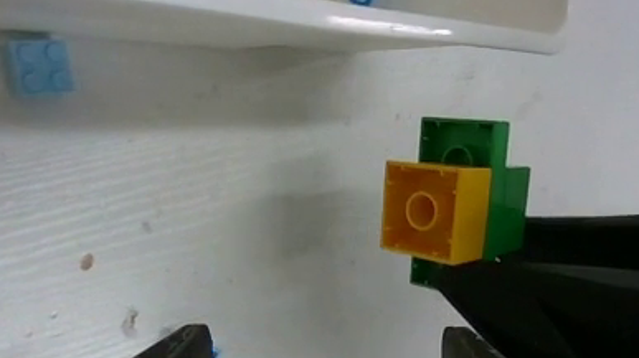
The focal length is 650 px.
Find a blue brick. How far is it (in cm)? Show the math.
Location: (38, 63)
Edges: (42, 40), (42, 94)
Span in pixels = 94 - 40 = 54 px
Actual span ≈ 1.6 cm
Depth = focal length × actual span / span in pixels = 650 × 1.6 / 54 = 19.3 cm
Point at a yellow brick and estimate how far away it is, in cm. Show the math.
Location: (435, 203)
Edges: (384, 209), (486, 218)
Span in pixels = √((486 - 384)² + (218 - 209)²) = 102 px
Actual span ≈ 3.5 cm
Depth = focal length × actual span / span in pixels = 650 × 3.5 / 102 = 22.3 cm
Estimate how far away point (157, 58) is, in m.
0.225
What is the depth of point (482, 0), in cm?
24.8
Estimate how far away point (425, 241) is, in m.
0.217
